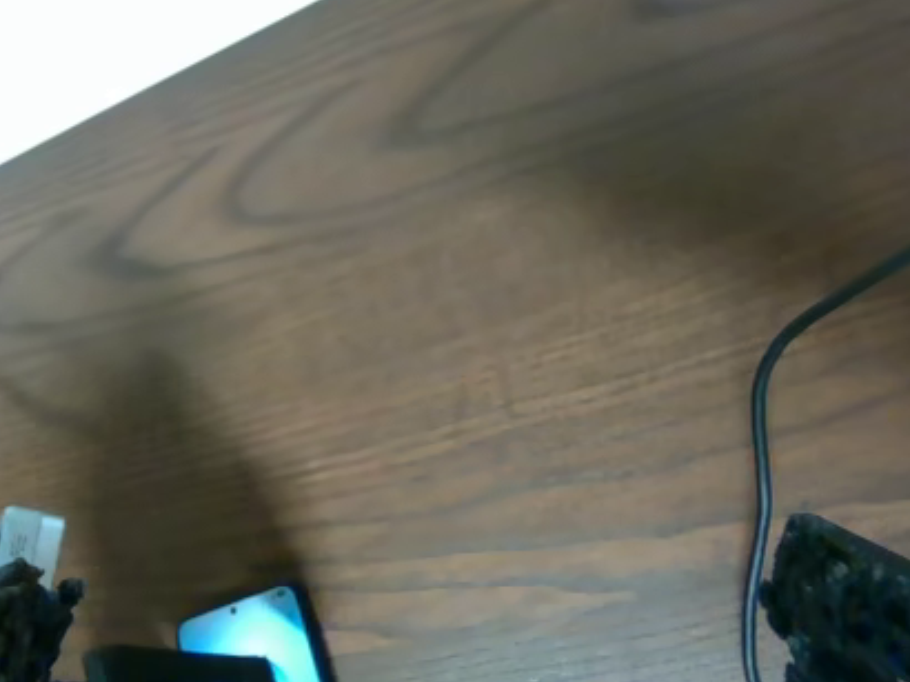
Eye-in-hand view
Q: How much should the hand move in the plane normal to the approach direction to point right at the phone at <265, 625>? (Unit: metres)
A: left by 0.058 metres; down by 0.193 metres
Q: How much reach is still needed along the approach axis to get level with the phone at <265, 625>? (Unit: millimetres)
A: roughly 183 millimetres
